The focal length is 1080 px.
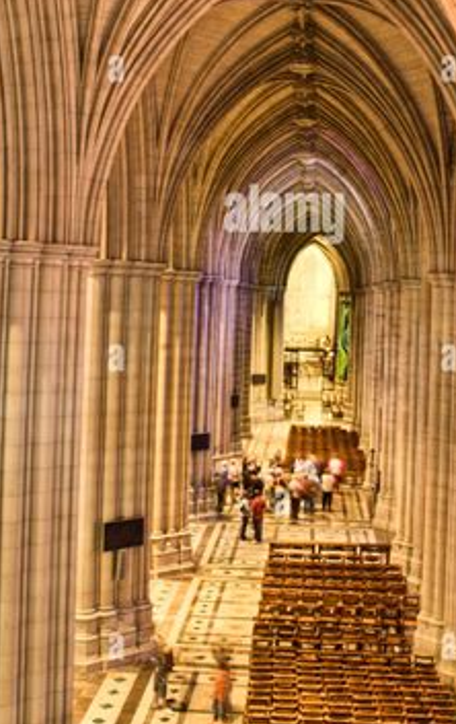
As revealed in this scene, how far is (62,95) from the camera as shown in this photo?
557 inches

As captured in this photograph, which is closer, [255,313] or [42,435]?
[42,435]

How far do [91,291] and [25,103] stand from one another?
6550 mm

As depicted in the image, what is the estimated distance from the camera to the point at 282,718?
54.1ft

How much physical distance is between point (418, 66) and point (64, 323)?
10786 millimetres

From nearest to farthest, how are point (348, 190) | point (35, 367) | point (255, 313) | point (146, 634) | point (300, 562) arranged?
1. point (35, 367)
2. point (146, 634)
3. point (300, 562)
4. point (348, 190)
5. point (255, 313)

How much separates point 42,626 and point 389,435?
22.1m

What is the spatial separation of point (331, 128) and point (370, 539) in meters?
12.9

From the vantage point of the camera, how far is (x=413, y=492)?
2625 cm

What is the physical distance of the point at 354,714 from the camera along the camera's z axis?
16534 mm

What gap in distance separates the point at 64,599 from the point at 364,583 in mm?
10728

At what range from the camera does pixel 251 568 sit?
2697cm

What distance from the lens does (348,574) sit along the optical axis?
2406cm

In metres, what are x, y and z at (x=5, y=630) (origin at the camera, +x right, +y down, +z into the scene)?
(-2.77, 3.32, 13.96)

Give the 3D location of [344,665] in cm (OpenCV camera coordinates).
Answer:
(201, 517, 1891)

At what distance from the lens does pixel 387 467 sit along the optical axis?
34.4 meters

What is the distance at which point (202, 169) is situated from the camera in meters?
30.2

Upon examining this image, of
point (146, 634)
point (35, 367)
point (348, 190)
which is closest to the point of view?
point (35, 367)

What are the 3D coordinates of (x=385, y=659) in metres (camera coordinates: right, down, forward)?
(2.75, 5.14, 19.15)

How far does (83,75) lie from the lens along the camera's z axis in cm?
1460

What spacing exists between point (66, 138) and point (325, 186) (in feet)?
122

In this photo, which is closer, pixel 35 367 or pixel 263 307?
pixel 35 367

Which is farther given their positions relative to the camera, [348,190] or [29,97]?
[348,190]
